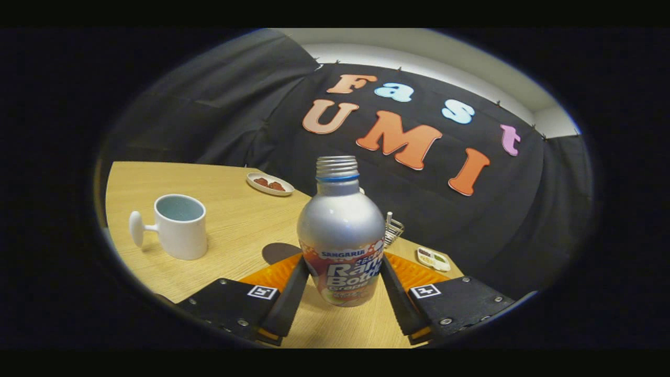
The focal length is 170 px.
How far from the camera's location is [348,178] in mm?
105

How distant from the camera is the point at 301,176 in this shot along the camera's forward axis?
1.003 metres

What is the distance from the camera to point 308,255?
11.3cm

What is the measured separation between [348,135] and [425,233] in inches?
29.04

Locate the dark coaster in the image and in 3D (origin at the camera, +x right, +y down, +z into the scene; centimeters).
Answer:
[277, 253], at (-13.2, 14.0, 32.7)

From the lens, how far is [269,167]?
3.585 feet

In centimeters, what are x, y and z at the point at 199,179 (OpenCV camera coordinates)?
(-48.3, -6.4, 44.0)

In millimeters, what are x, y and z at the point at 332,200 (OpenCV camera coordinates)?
(-5, 3, 107)

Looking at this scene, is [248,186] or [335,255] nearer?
[335,255]

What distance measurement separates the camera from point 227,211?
37.6cm

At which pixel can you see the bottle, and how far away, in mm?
[341, 235], 99 mm

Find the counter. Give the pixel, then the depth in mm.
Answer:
[230, 230], 313 mm

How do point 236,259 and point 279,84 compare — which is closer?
point 236,259

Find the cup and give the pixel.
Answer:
[178, 225]

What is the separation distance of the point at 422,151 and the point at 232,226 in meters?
0.869

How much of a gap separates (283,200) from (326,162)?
580 millimetres

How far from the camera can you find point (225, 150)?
33.36 inches

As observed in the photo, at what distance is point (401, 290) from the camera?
0.082 m

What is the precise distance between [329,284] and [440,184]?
2.769 feet

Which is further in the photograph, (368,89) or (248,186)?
(368,89)

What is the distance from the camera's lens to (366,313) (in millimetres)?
233
